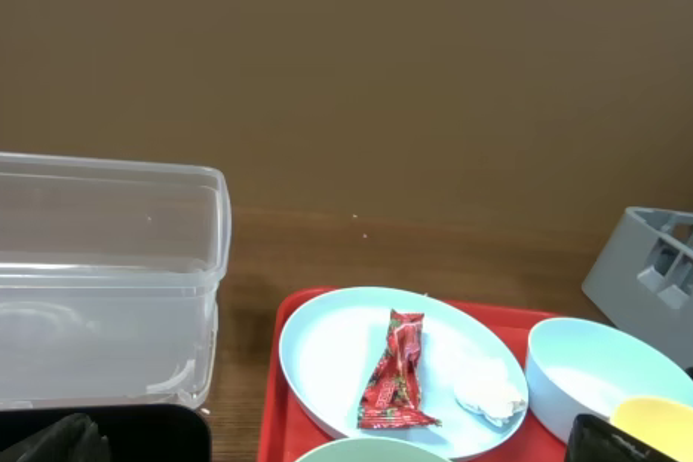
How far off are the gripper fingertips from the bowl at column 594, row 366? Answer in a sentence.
The distance separating the bowl at column 594, row 366 from the fingertips is 36.0 cm.

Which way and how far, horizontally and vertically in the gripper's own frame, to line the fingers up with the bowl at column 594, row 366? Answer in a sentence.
In gripper coordinates, pointing the fingers straight at the bowl at column 594, row 366 calls for a shift of 20.8 cm to the right and 16.7 cm down.

